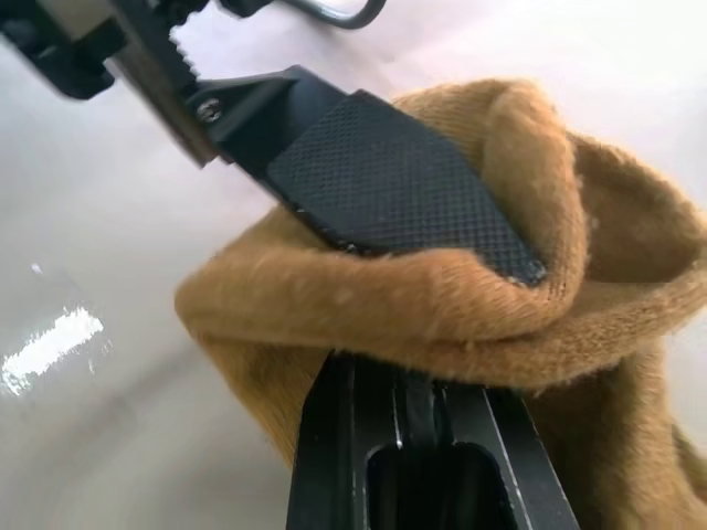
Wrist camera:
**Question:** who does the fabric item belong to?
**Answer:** Can't tell from the photo, nothing visible shows who owns it.

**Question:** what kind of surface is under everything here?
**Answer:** A smooth, shiny whitish-grey surface with a bright glare spot on the left.

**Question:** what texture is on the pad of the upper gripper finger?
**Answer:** fine crosshatched grid

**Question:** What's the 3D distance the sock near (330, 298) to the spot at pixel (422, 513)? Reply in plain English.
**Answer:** Somewhere around 34 millimeters.

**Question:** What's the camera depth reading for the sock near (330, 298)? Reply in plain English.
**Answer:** It's 62 millimeters away.

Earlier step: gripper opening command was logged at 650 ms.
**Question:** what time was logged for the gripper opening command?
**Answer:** 650 ms

